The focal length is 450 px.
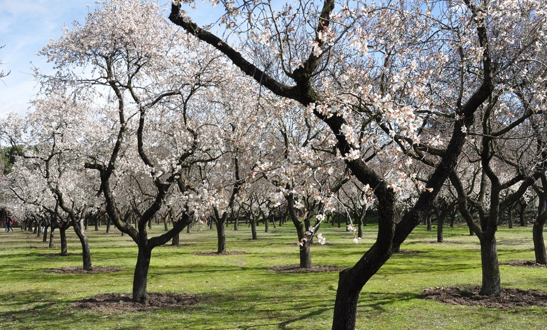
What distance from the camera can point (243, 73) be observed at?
17.2 metres

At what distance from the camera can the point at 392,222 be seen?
707 cm

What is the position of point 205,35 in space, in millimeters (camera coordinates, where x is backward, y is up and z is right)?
(-7461, 2129, -1124)

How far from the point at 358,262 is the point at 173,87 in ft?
29.7

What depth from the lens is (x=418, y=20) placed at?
11.5 meters

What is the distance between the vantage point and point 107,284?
1719 centimetres

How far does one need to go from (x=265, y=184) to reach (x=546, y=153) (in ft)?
105

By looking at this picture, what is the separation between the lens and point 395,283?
16.7 metres

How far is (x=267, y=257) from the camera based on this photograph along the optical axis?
89.0ft

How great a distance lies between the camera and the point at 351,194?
159 feet

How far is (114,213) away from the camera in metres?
13.4

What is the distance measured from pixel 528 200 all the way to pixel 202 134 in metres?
50.8

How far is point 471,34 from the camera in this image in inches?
419

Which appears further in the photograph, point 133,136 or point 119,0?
point 133,136

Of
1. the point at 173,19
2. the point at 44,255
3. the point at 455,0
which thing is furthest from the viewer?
the point at 44,255

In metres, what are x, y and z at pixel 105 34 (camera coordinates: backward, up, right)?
(-13.38, 3.84, -4.95)

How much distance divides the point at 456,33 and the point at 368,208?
55.6 m

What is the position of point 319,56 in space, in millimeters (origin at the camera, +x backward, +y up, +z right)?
(-6645, 1582, 669)

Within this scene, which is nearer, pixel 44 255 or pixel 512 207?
pixel 44 255

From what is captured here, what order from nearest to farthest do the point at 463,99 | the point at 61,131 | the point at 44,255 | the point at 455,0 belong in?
the point at 455,0
the point at 463,99
the point at 61,131
the point at 44,255

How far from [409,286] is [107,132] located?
14700 mm

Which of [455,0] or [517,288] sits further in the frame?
[517,288]

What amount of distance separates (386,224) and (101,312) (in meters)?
8.79
